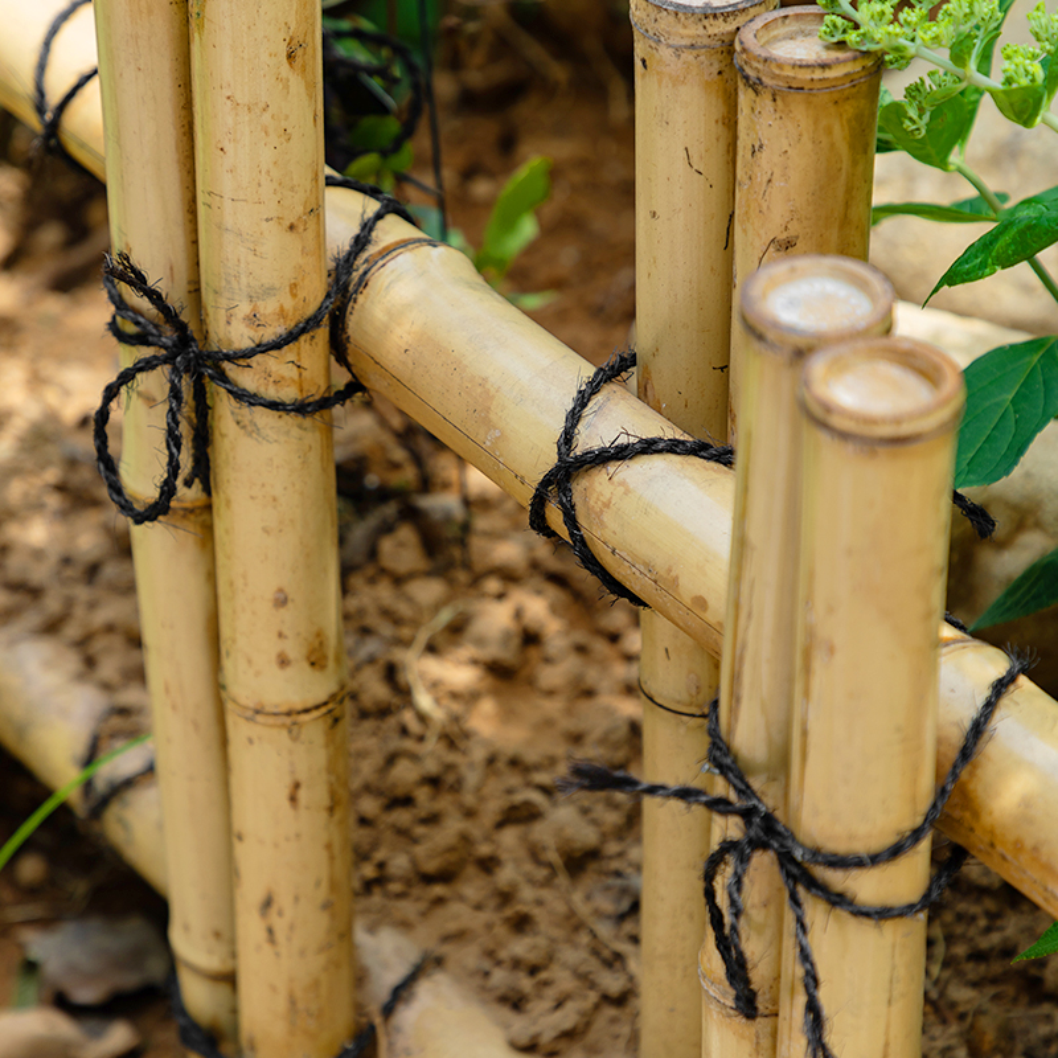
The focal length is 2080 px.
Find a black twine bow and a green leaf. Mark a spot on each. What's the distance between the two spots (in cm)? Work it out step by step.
Black twine bow: pixel (214, 364), depth ≈ 51.1 cm
Green leaf: pixel (939, 212), depth ≈ 51.0 cm
Gap in the image plane ≈ 18.2 cm
Depth gap = 51.1 − 51.0 = 0.1 cm
Distance = √(gap in the image plane² + depth gap²) = √(18.2² + 0.1²) = 18.2 cm
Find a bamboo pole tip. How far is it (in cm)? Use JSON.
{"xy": [884, 389], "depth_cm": 37.4}
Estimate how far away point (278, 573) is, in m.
0.53
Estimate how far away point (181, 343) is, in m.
0.51
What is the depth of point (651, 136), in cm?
47.0
